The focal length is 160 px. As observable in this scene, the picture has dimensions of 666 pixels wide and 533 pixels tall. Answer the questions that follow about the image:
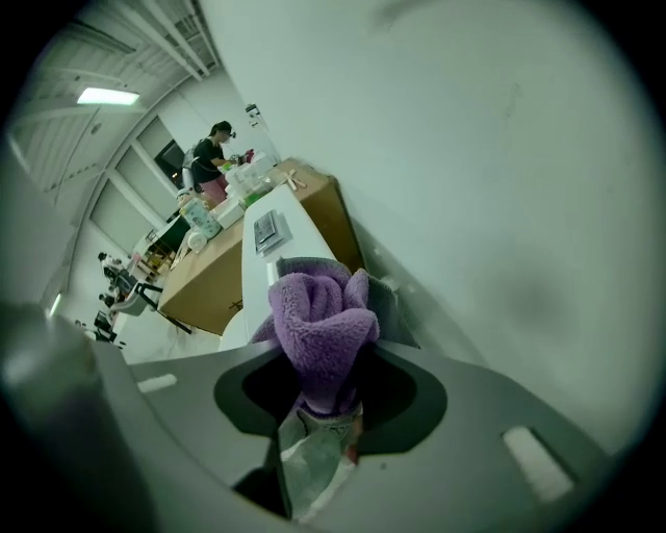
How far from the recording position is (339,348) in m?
0.073

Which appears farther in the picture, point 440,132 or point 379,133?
point 379,133

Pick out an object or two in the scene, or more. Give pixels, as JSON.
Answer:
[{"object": "purple cloth", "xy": [322, 318]}]

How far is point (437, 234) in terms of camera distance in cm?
17.8

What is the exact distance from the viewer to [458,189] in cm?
11.5

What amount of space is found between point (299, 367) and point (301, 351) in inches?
0.49

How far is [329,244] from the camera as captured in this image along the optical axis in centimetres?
56.8

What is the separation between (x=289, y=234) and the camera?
21.2cm

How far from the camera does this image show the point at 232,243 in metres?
0.436

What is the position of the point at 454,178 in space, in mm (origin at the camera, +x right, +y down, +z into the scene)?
(111, -73, 112)

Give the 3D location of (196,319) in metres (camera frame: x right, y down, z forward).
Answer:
(-0.588, 0.260, 0.529)

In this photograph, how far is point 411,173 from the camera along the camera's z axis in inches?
6.28

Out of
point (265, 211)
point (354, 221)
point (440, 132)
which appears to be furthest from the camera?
point (354, 221)

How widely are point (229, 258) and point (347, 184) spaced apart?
1.349 feet

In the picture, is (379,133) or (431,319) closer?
(379,133)

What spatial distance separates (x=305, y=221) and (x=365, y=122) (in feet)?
0.528

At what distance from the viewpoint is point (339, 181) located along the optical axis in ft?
1.342

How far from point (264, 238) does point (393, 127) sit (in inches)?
8.32
